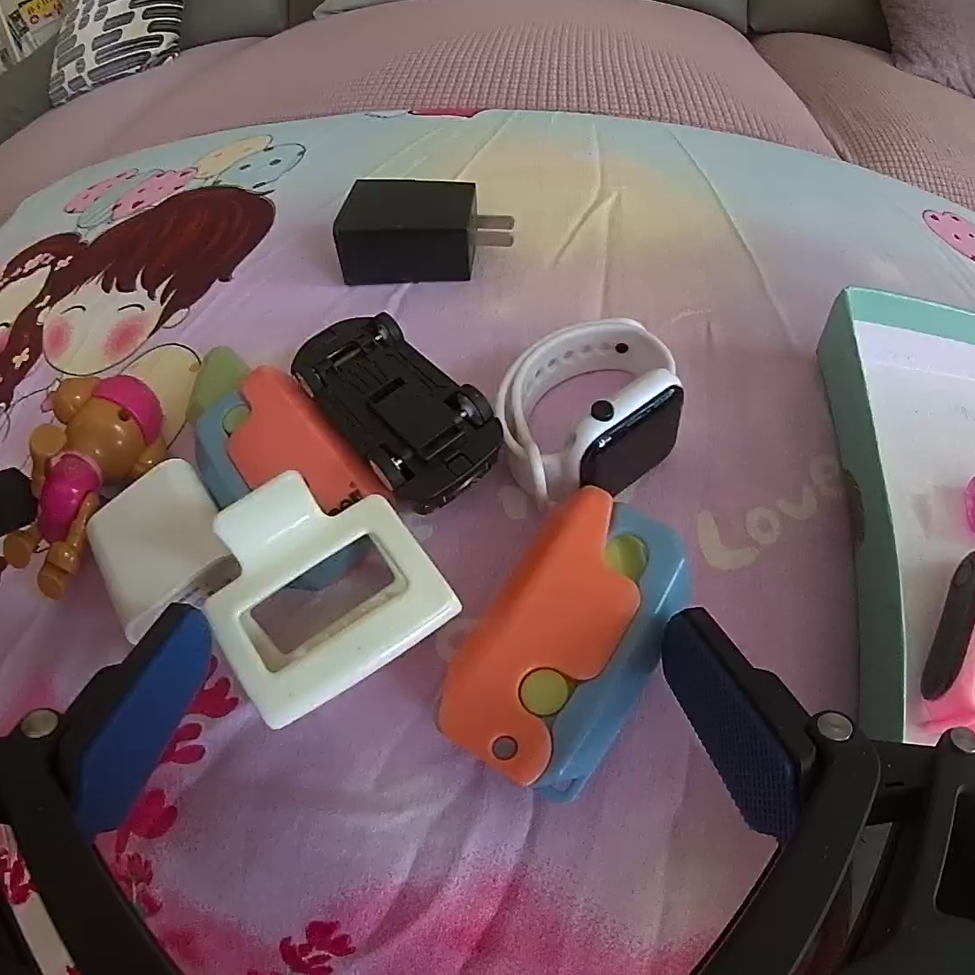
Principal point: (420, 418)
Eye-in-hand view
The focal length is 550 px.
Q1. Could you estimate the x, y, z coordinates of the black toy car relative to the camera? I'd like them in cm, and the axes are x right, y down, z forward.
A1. (-0.1, -0.4, 14.0)

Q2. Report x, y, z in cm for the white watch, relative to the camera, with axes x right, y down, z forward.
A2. (4.7, -0.4, 12.8)

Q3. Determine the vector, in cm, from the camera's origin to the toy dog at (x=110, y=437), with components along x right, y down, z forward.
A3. (-10.6, -0.4, 15.7)

